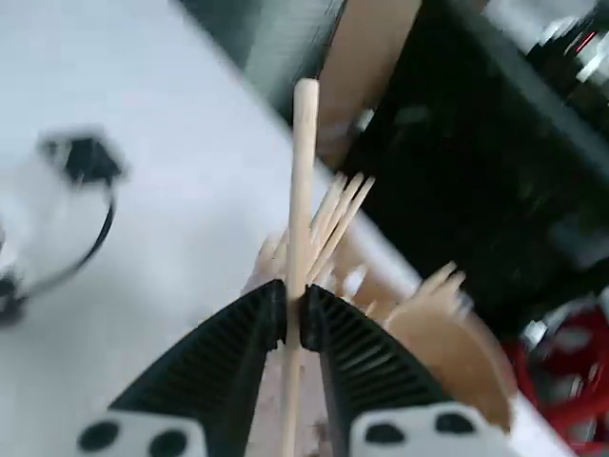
Tell me the distance from the viewpoint to the cups near (447, 344). 9.4 inches
Need depth of the surface at (60, 255) from the camera. 13.1 inches
How long would a straight line from the surface at (185, 274) to the cups near (447, 344) be? 8.8 inches
